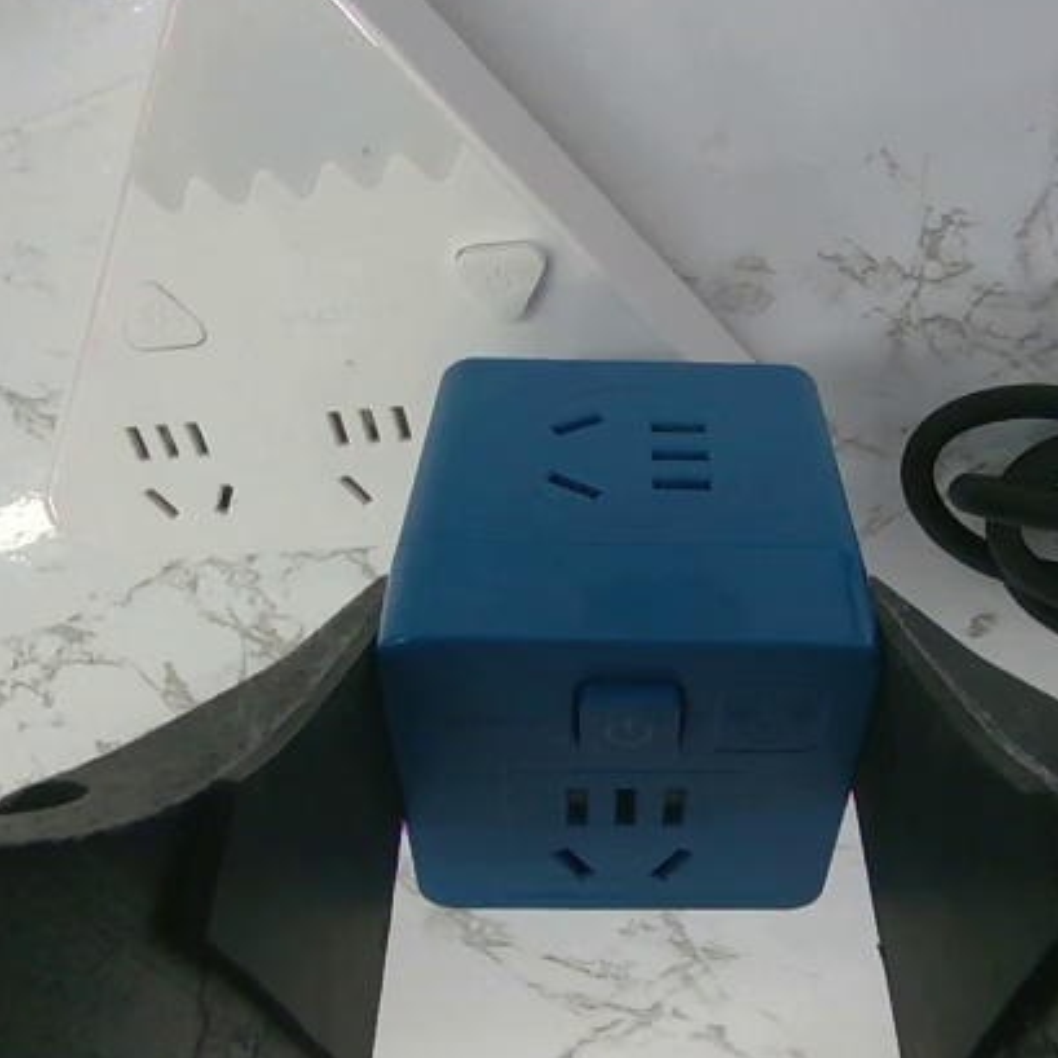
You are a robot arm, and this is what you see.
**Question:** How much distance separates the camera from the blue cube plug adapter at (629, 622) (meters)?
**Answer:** 0.118

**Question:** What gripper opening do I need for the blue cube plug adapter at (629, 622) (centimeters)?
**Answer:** 5.7

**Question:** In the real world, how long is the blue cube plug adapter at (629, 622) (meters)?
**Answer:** 0.080

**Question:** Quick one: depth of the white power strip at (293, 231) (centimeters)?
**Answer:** 17.3

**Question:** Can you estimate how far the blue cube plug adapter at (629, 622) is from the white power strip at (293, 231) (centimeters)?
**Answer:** 9.9

